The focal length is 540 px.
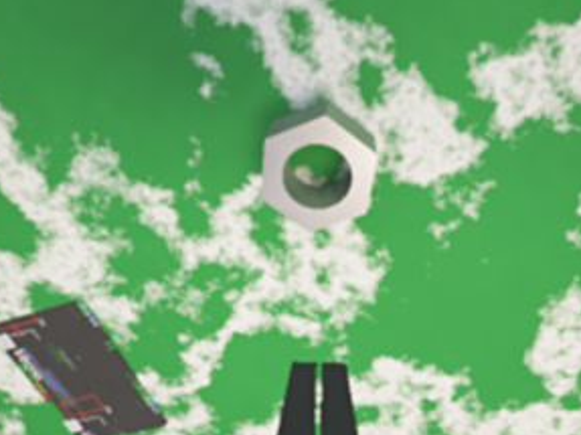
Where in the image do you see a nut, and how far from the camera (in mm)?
[310, 197], 203 mm

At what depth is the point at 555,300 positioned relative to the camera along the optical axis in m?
0.225

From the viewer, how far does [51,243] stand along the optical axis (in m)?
0.238

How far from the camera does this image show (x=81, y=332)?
258 mm

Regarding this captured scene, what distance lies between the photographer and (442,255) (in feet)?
0.725

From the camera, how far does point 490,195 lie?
0.677 ft

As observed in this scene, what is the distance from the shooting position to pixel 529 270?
0.220m

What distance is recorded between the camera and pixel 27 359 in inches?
10.62

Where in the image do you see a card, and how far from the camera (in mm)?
[79,371], 270 mm

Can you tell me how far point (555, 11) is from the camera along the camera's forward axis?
17.5cm
